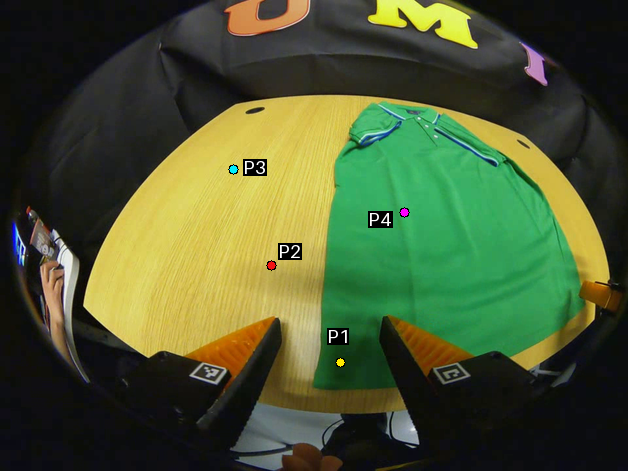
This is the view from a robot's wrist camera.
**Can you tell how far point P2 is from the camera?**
0.181 m.

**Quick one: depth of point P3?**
0.279 m.

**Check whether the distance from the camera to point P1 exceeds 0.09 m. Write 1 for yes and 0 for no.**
1

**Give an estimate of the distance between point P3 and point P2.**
0.190 m.

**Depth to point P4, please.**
0.196 m.

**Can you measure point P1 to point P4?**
0.166 m.

